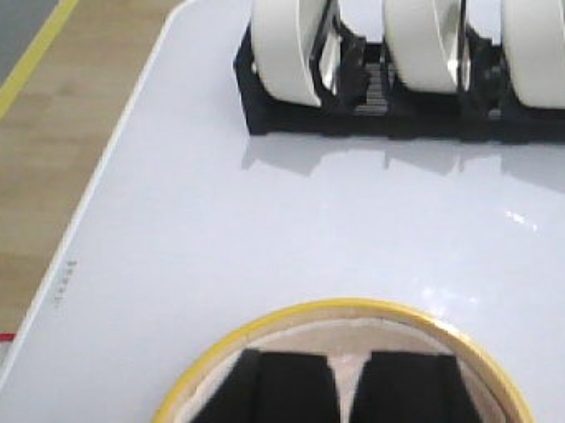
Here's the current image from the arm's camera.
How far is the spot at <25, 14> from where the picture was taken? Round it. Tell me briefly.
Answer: 230cm.
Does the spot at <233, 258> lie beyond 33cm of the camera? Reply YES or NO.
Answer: YES
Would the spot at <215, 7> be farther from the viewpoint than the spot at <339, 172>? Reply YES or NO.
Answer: YES
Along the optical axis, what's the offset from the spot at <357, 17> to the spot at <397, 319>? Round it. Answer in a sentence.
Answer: My estimate is -32cm.
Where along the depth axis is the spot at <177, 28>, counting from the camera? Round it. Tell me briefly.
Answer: 84cm.
